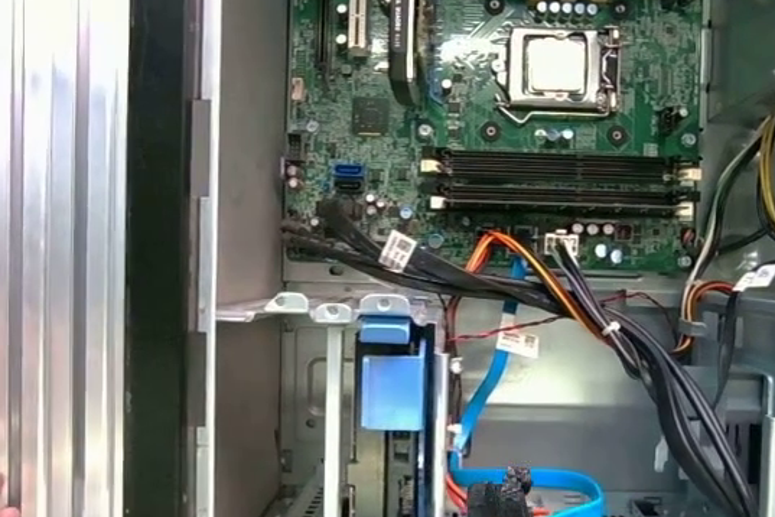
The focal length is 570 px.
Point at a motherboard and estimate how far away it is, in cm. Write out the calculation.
Pixel: (495, 80)
Opposite edges: (291, 89), (699, 101)
Size in the image = sqrt((699 - 291)^2 + (101 - 89)^2) = 408 px
Actual size ≈ 24.1 cm
Distance from the camera = focal length * actual size / size in the image = 570 * 24.1 / 408 = 33.7 cm
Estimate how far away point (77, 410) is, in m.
0.358
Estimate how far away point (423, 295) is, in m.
0.302
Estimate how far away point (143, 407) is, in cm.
18.2
